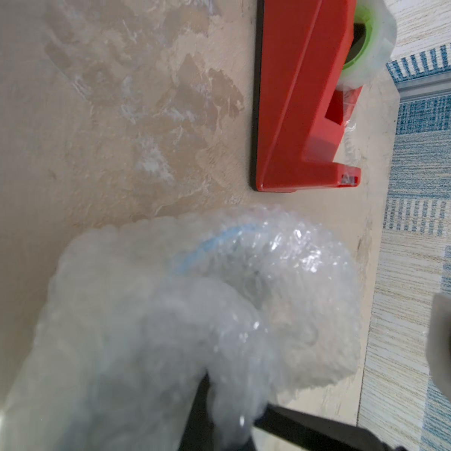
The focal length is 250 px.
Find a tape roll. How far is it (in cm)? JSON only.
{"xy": [376, 25], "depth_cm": 15.0}
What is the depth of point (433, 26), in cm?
41.6
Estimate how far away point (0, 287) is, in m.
0.100
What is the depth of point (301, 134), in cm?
16.9
